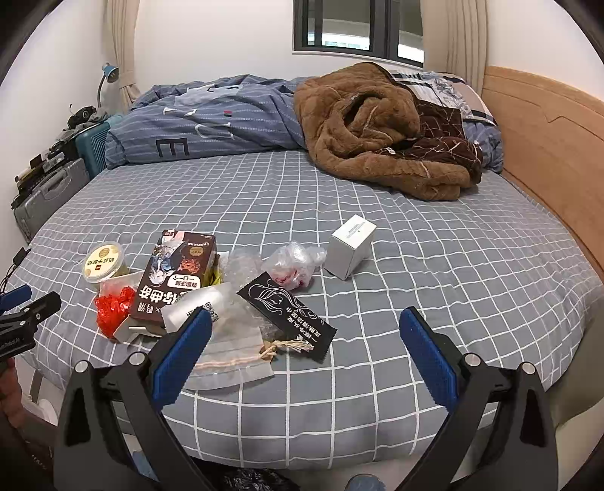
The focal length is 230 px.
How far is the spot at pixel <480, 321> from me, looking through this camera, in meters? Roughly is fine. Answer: 0.27
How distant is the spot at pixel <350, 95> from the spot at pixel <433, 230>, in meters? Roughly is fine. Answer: 0.55
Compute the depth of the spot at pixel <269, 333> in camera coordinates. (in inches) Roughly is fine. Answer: 9
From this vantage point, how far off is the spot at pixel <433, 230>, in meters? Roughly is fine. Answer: 0.44
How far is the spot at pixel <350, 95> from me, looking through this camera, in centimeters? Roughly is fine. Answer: 68
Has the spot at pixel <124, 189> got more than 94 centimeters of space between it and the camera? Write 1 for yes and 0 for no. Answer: 0
